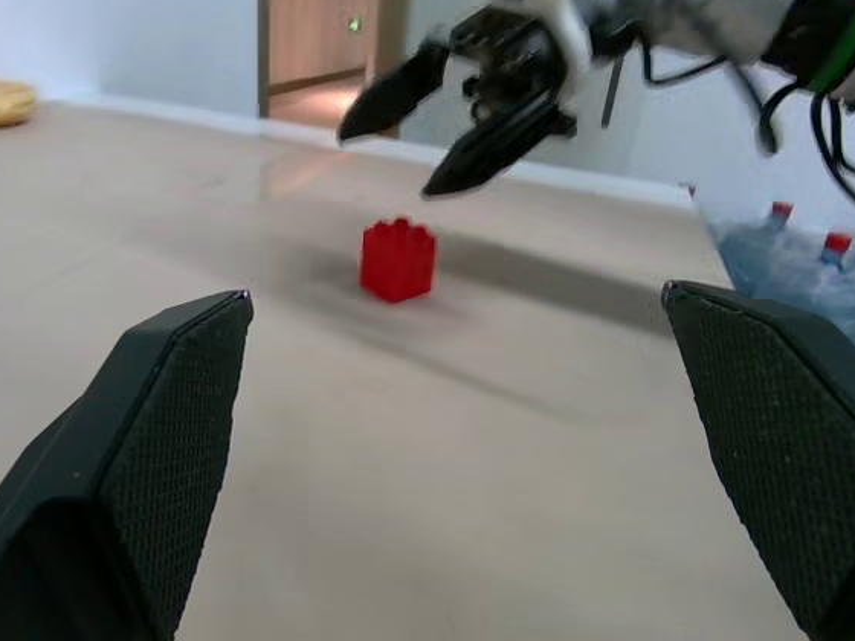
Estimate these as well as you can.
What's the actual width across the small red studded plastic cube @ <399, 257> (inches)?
1.6 in
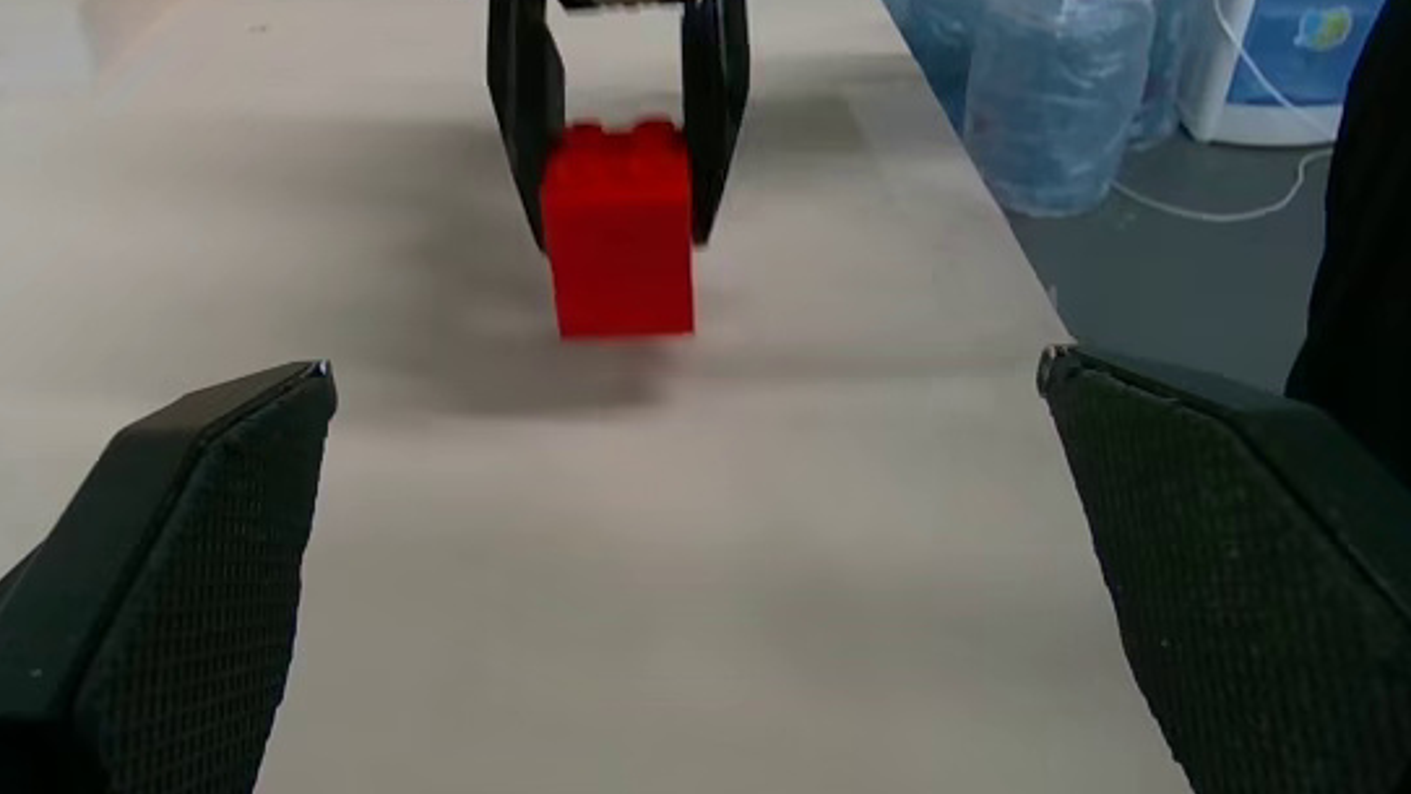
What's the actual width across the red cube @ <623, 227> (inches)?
1.3 in
